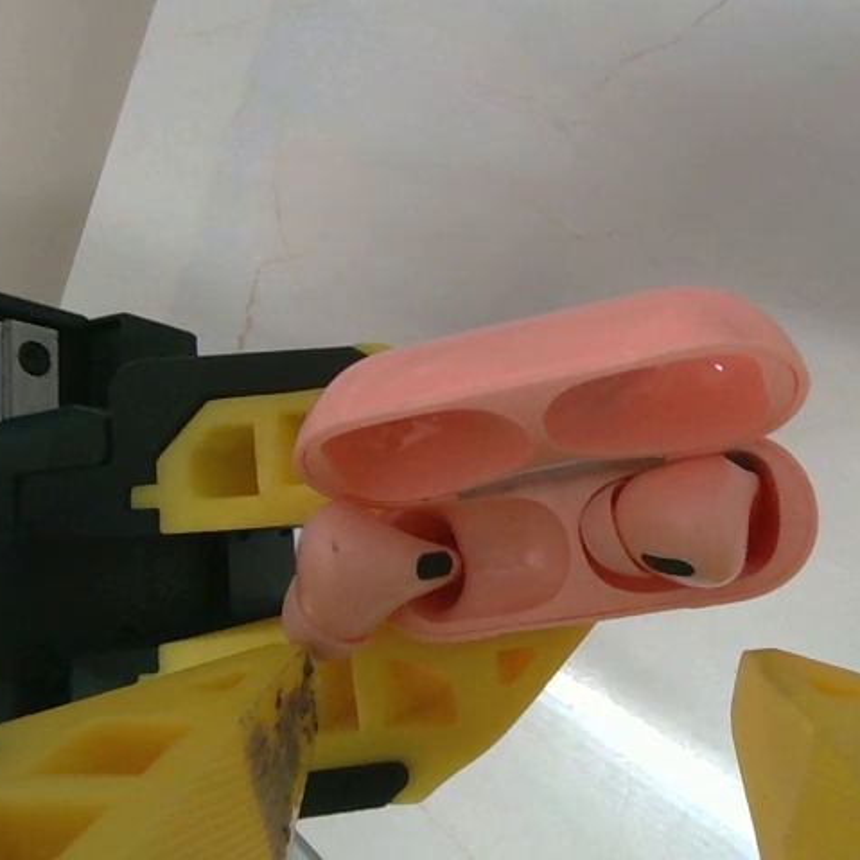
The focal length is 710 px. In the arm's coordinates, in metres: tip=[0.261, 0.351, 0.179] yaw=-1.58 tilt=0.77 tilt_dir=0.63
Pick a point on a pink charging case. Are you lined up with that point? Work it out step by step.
Pink charging case: at (555, 575)
Where the gripper would land, going straight down: (572, 663)
Error right in the picture ≈ 0.004 m
Error up in the picture ≈ 0.014 m
Picture right, in the arm's axes = (cos(yaw), sin(yaw)) = (cos(-1.58), sin(-1.58)) = (-0.009, -1.000)
Picture up, in the arm's axes = (-sin(yaw), cos(yaw)) = (1.000, -0.009)
Move = error right * picture right + error up * picture up = 0.004 * (-0.009, -1.000) + 0.014 * (1.000, -0.009) = (0.014, -0.004) m
New position = tip + move = (0.261, 0.351) + (0.014, -0.004) = (0.275, 0.347) m
Distance to move = sqrt(0.014^2 + (-0.004)^2) = 0.015 m
Lined up (within 0.02 m)? 0.015 < 0.02, so yes
